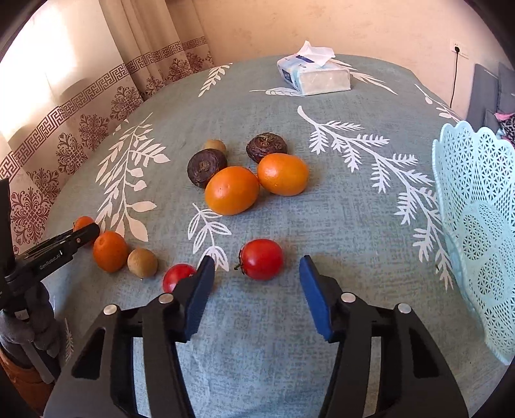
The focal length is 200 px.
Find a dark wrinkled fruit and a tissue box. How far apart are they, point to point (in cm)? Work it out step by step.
Dark wrinkled fruit: pixel (267, 142), depth ≈ 18.2 cm
Tissue box: pixel (308, 77), depth ≈ 24.4 cm
Gap across the image ≈ 15.4 cm
Depth gap = 24.4 - 18.2 = 6.2 cm
Total distance = sqrt(gap across the image^2 + depth gap^2) = sqrt(15.4^2 + 6.2^2) = 16.6 cm
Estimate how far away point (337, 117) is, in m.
0.216
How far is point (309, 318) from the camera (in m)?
0.104
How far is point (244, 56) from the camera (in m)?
0.843
